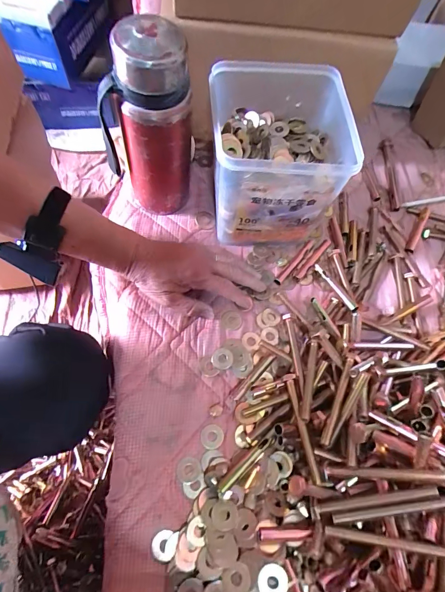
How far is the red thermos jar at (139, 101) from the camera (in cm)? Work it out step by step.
Opposite edges: (143, 13), (148, 211)
Real size ~ 23.3 cm
Size in the image = sqrt((148 - 143)**2 + (211 - 13)**2) = 198 px
Focal length ~ 330 px
Depth = focal length * real size / size in the image = 330 * 23.3 / 198 = 38.8 cm
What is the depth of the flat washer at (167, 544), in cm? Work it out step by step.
Opposite edges: (165, 529), (165, 563)
Real size ~ 3.2 cm
Size in the image = 563 - 529 = 34 px
Depth = focal length * real size / size in the image = 330 * 3.2 / 34 = 31.1 cm
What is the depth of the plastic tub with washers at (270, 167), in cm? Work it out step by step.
Opposite edges: (285, 62), (285, 242)
Real size ~ 22.9 cm
Size in the image = 242 - 62 = 180 px
Depth = focal length * real size / size in the image = 330 * 22.9 / 180 = 42.0 cm
